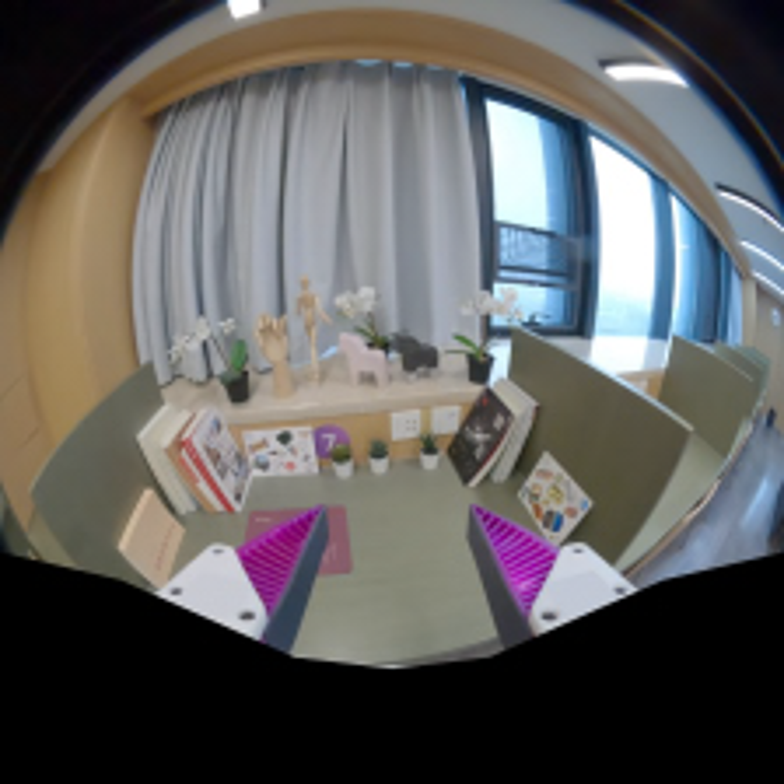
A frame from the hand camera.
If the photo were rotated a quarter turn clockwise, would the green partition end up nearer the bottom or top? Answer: Bottom.
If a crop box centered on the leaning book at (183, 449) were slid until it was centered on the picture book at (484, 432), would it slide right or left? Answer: Right.
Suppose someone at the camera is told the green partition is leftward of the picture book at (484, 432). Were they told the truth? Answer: No.
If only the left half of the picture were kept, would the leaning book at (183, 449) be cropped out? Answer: No.
